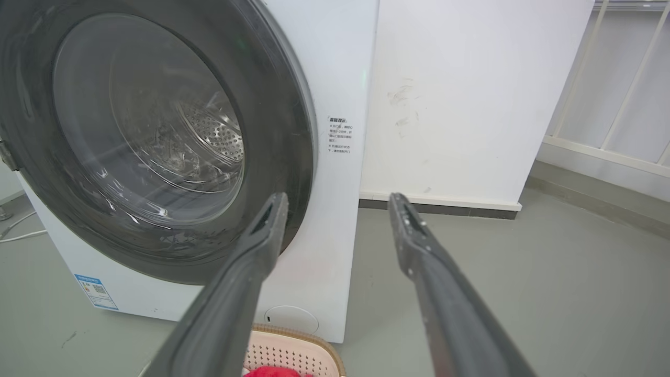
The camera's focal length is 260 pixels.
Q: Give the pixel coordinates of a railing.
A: x=617, y=104
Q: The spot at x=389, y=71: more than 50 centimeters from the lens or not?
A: yep
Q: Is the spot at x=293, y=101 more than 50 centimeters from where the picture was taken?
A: nope
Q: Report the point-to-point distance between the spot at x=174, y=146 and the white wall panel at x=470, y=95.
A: around 87.0 centimeters
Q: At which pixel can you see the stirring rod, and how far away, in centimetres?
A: I can't spot any stirring rod.
